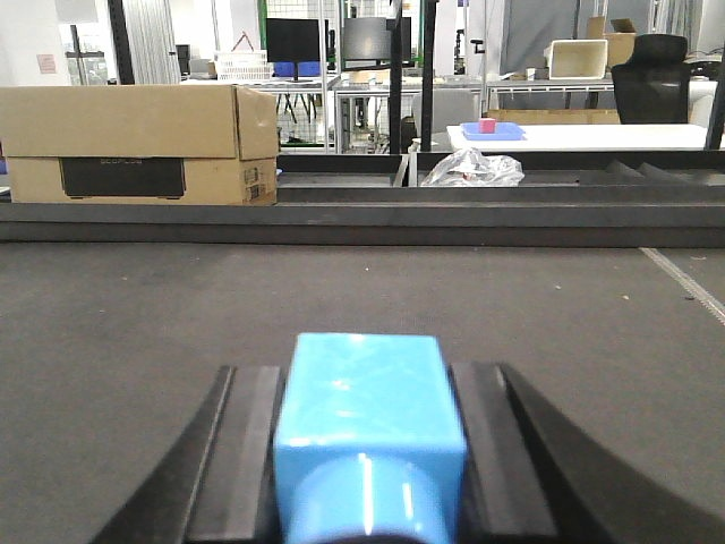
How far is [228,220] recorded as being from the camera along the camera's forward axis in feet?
3.37

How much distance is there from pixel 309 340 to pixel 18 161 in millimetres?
1148

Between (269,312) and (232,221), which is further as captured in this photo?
(232,221)

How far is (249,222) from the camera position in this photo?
102.5 cm

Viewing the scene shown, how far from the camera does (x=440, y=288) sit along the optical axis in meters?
0.85

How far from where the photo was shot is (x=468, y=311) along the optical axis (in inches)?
30.69

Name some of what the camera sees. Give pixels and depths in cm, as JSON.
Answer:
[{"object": "belt", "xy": [148, 317], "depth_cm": 78.7}, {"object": "black chair", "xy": [650, 81], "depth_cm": 256.9}, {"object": "light blue block", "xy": [368, 426], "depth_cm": 8.7}]

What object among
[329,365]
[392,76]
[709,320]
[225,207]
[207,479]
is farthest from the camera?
[392,76]

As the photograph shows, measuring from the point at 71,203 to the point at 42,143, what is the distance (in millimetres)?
118

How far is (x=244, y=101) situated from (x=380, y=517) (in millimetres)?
1020

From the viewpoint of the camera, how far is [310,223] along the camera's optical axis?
1.01 meters

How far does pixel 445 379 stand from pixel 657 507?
3.9 centimetres

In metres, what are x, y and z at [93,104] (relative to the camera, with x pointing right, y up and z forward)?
(-0.478, 0.265, 1.005)

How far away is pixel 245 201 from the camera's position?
1053 millimetres

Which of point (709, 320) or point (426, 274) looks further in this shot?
point (426, 274)

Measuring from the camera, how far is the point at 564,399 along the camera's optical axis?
0.59 metres

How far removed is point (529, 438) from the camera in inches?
3.49

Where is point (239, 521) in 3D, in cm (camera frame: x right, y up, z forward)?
(-1.6, -3.5, 7.3)
